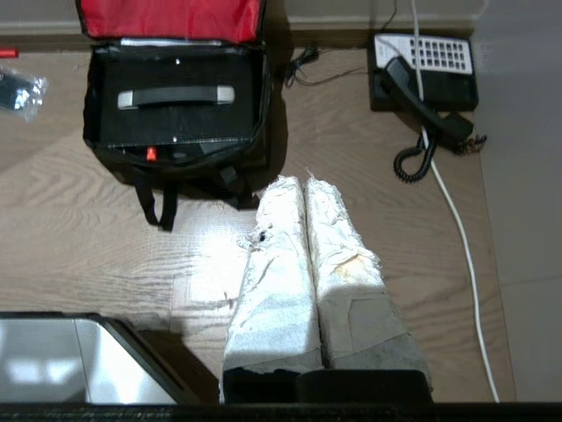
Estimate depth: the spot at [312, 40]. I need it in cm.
Around 83.4 cm.

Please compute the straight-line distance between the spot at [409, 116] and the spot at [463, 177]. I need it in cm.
approx 16.7 cm

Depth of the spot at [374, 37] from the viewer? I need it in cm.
It's roughly 80.1 cm from the lens.

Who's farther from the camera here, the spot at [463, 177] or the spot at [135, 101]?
The spot at [463, 177] is more distant.

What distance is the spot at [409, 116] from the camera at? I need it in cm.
Somewhere near 80.5 cm.

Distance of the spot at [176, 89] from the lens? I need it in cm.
The depth is 63.6 cm.

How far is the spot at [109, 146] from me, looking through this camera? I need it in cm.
It's about 61.6 cm away.

